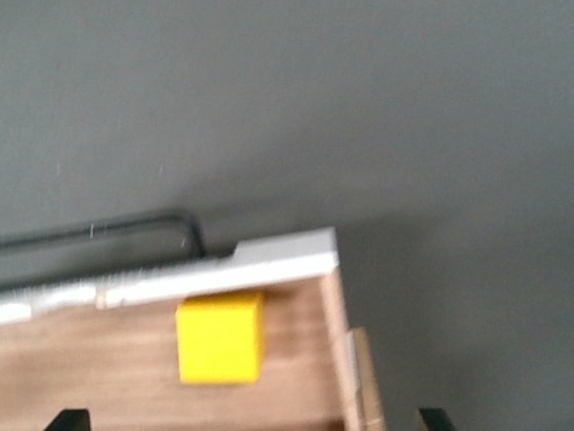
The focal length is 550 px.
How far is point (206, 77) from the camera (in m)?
0.468
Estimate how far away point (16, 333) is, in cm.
39.1
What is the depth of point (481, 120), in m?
0.465
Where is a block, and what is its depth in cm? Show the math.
Pixel: (220, 327)
Edge pixels: (178, 339), (262, 337)
Size in pixels = sqrt((262 - 178)^2 + (339 - 337)^2) = 84 px
Actual size: about 5.2 cm
Distance from the camera = focal length * actual size / size in pixels = 550 * 5.2 / 84 = 34.0 cm
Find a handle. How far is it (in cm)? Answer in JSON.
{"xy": [102, 224], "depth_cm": 49.7}
